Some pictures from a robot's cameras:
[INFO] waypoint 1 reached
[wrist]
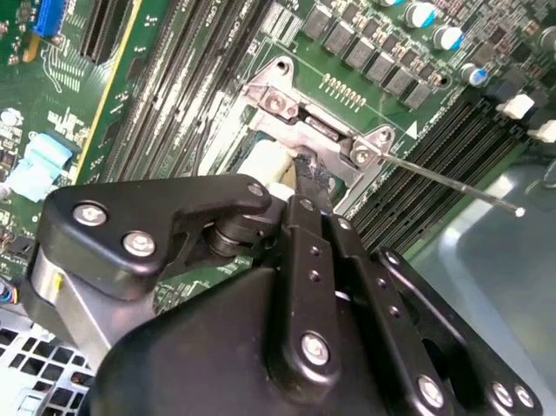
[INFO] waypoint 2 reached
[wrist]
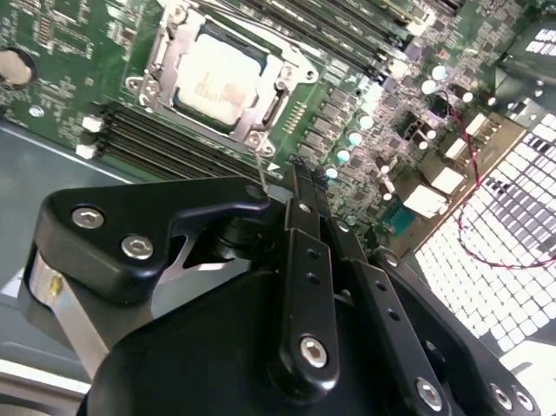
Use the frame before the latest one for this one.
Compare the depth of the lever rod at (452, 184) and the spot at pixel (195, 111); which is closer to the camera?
the lever rod at (452, 184)
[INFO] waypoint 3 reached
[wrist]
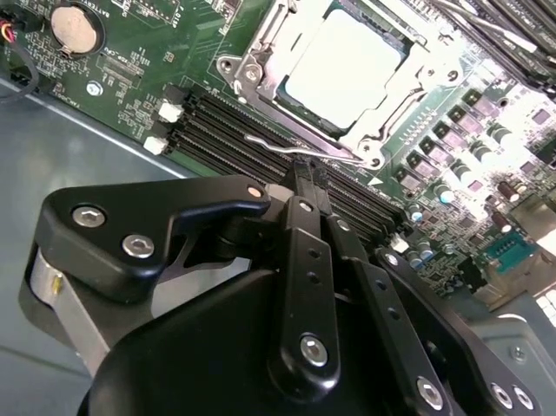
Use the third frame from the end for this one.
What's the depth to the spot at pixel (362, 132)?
around 0.158 meters
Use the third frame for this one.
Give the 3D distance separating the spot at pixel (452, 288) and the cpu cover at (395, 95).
around 0.147 meters
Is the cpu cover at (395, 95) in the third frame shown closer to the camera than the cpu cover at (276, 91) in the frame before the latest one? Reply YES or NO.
YES
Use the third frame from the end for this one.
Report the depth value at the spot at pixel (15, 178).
around 0.163 meters
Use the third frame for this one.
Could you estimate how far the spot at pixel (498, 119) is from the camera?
around 0.175 meters
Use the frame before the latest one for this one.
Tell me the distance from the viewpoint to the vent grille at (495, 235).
around 0.180 meters
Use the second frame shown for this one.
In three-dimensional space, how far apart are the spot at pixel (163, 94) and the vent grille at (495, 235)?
around 0.204 meters
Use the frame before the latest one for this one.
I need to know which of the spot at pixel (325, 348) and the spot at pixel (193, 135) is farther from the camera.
the spot at pixel (193, 135)
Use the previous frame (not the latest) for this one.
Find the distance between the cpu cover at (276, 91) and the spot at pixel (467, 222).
around 0.138 meters
